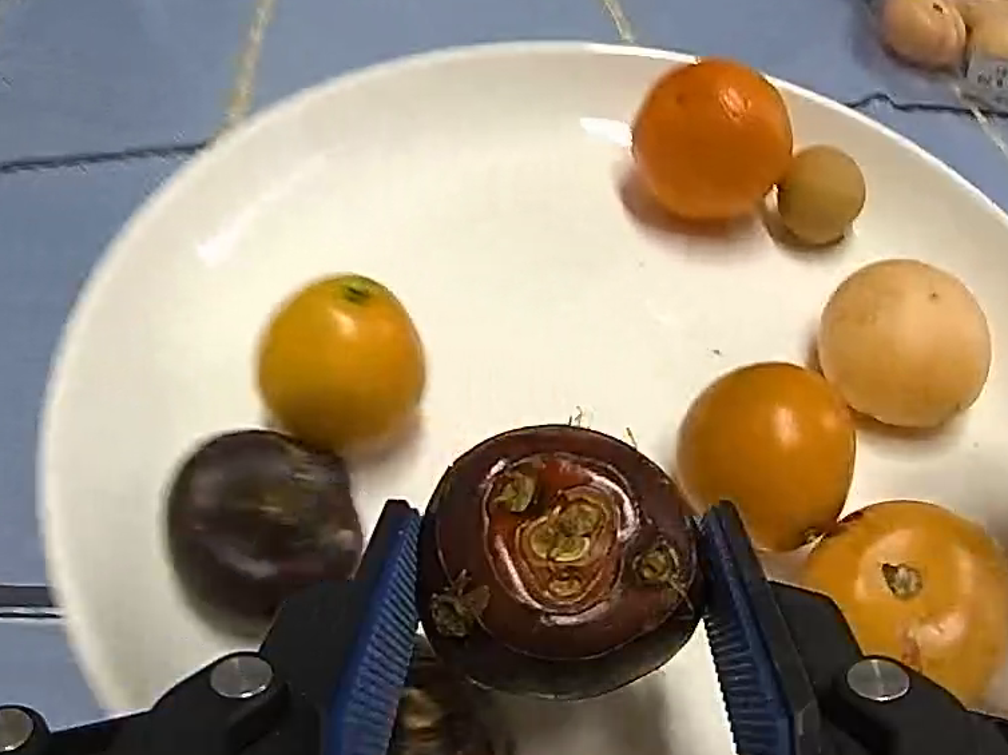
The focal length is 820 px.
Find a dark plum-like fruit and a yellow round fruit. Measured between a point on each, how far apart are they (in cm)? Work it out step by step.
Dark plum-like fruit: pixel (262, 521), depth ≈ 14.1 cm
Yellow round fruit: pixel (340, 361), depth ≈ 15.8 cm
Difference across the image ≈ 3.1 cm
Depth difference = 15.8 − 14.1 = 1.7 cm
Straight-line distance = √(difference across the image² + depth difference²) = √(3.1² + 1.7²) = 3.5 cm
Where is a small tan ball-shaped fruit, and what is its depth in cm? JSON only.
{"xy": [821, 197], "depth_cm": 23.2}
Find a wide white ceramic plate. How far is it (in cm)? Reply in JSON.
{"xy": [507, 154], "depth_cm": 25.2}
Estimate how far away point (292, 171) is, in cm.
22.0
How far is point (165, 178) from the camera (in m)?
0.252
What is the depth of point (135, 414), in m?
0.161
